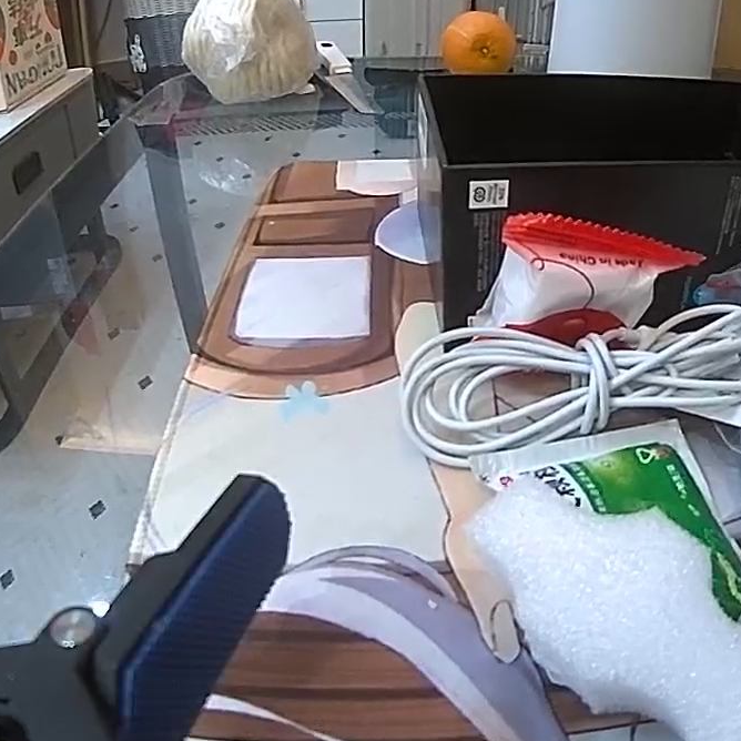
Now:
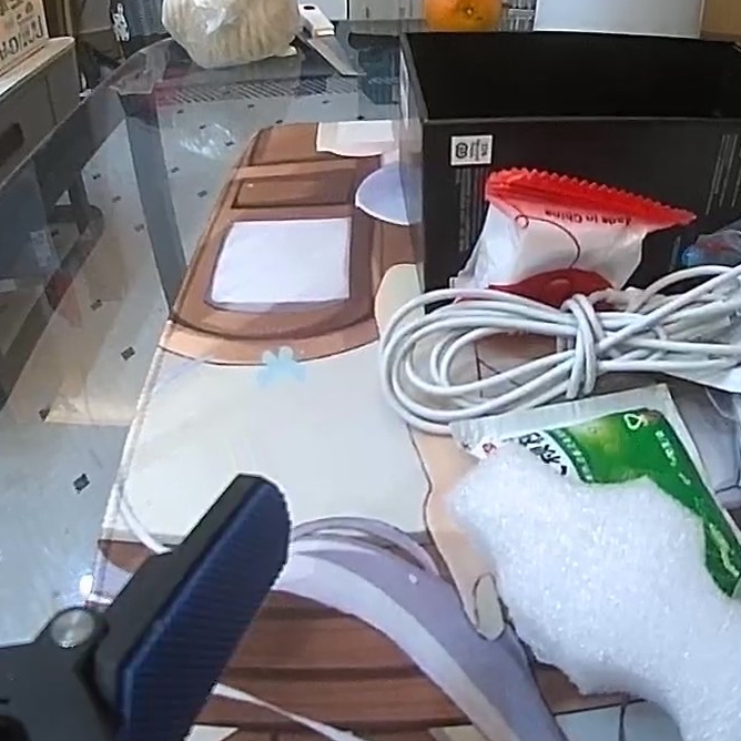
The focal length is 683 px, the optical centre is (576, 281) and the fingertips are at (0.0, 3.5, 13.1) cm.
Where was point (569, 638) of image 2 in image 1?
[582, 659]
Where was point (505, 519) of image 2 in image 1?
[522, 548]
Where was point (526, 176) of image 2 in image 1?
[541, 220]
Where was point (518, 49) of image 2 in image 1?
[534, 94]
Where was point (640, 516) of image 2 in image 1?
[650, 544]
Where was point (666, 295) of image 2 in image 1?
[676, 333]
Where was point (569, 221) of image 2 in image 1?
[583, 263]
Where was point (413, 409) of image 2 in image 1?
[432, 443]
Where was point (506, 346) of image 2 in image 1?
[523, 383]
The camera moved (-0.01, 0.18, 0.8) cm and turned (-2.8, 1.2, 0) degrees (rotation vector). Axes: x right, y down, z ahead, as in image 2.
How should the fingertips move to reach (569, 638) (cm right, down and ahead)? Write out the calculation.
In image 1: (582, 659)
Lens distortion: too large to triangulate
Depth: about 11.5 cm
Right of the camera: about -0.1 cm
Down from the camera: about 6.7 cm
From the fingertips = (right, down, depth) - fingertips = (-0.1, 6.7, 11.5) - (0.0, 3.5, 13.1) = (-0.1, 3.2, -1.6) cm
Would the fingertips close on that exact spot? no
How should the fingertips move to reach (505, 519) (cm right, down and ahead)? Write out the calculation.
In image 1: (522, 548)
Lens distortion: too large to triangulate
Depth: about 13.2 cm
Right of the camera: about -1.4 cm
Down from the camera: about 4.8 cm
From the fingertips = (right, down, depth) - fingertips = (-1.4, 4.8, 13.2) - (0.0, 3.5, 13.1) = (-1.4, 1.3, 0.1) cm
Would the fingertips close on that exact spot? maybe
